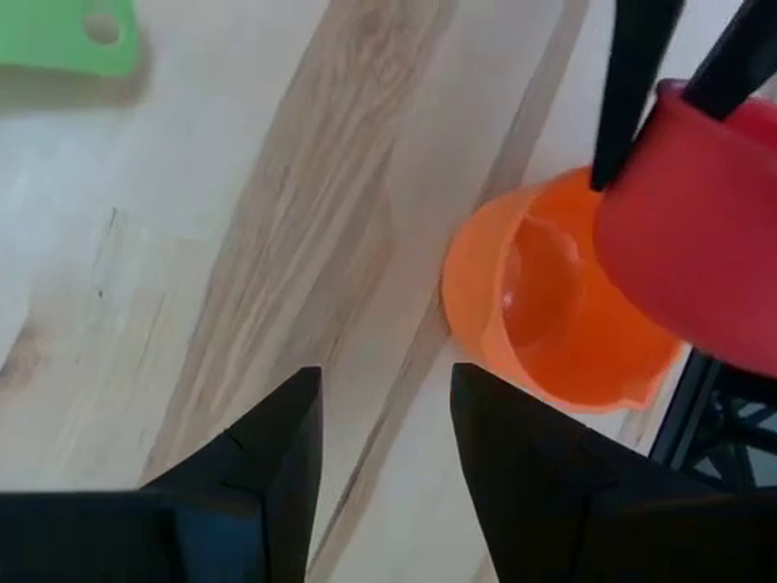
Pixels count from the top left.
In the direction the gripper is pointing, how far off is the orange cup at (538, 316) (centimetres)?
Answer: 12.2
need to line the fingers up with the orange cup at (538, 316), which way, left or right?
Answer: right
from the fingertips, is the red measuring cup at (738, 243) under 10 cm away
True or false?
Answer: True
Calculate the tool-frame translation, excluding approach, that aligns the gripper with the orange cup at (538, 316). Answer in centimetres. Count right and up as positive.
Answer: [7.9, -3.3]
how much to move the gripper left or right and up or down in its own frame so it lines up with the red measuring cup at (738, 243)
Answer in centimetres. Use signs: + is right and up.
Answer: [7.8, 2.8]
